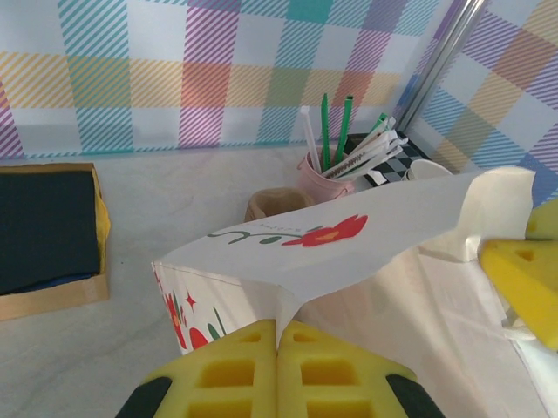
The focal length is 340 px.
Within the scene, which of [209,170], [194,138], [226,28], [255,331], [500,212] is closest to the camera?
[255,331]

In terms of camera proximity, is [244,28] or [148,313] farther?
[244,28]

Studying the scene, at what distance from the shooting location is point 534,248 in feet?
0.374

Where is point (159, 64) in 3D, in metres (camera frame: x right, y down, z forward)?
(-0.191, -0.245, 0.569)

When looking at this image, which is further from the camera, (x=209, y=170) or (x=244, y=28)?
(x=209, y=170)

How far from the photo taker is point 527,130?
69.1 centimetres

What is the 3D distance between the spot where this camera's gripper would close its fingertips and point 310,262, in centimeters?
2.7

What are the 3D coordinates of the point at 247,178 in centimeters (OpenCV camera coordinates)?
(-5.3, -6.3, 67.1)

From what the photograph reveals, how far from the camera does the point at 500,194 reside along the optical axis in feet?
0.380

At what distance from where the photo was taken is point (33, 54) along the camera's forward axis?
486mm

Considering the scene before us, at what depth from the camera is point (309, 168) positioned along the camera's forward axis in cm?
54.9

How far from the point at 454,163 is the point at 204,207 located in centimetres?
62.9

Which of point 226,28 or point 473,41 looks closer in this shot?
point 226,28

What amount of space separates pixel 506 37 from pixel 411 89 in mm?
220

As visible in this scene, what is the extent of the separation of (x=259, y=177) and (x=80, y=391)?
449mm

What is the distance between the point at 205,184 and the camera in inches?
24.77

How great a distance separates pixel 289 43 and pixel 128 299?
1.712 feet

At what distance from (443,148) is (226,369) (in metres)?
0.924

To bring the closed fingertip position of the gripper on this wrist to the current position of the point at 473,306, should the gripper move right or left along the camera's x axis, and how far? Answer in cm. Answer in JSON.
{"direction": "right", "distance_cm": 7.2}

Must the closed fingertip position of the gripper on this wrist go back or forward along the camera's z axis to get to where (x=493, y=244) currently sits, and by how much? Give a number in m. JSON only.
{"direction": "forward", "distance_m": 0.028}

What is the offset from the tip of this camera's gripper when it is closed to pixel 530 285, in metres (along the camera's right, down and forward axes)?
(0.081, -0.011, 0.015)

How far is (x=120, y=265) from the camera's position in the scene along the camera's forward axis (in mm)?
473

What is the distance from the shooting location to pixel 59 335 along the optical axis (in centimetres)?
39.1

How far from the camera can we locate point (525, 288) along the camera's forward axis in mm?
111

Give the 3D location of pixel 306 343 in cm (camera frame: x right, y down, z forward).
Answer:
(0.7, 3.0, 7.6)

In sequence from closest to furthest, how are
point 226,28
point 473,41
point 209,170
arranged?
point 226,28
point 209,170
point 473,41
